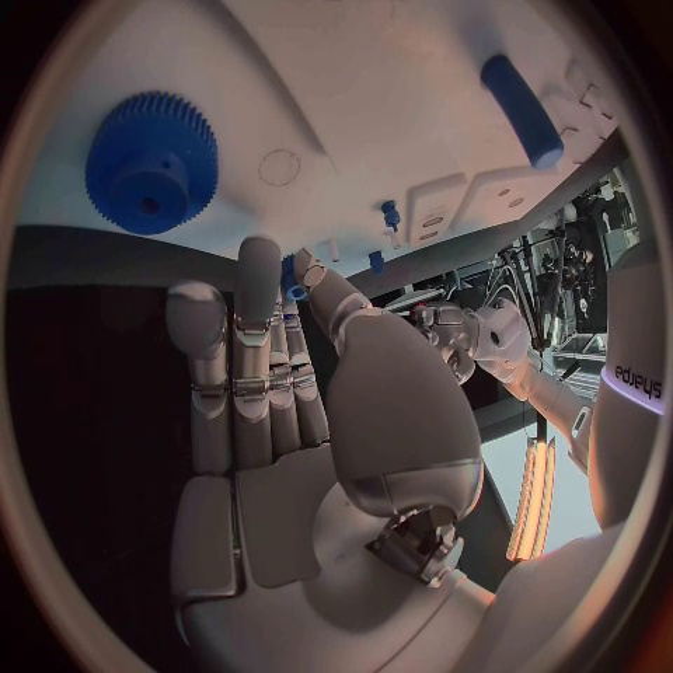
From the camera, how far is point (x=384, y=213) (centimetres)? 14.9cm, roughly.
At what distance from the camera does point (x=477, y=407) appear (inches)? Depth: 93.6in.
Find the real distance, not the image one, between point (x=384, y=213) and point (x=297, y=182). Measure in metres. roughly 0.084m
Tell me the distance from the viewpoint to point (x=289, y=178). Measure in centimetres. That's 9.5cm.
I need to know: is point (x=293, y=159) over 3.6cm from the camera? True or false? true
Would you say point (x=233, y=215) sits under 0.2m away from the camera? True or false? true
